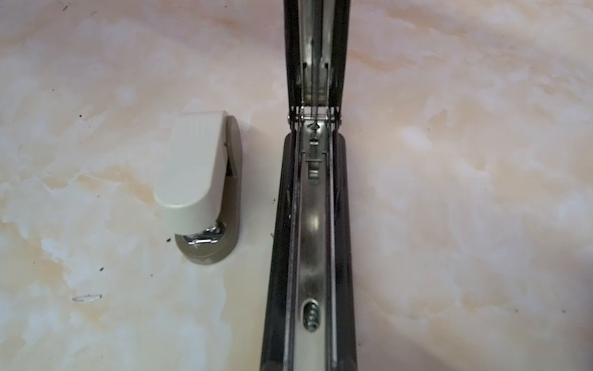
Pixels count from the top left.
> Determine whether point (383, 286) is positioned farther from the camera than point (523, 43). Return a boolean.
false
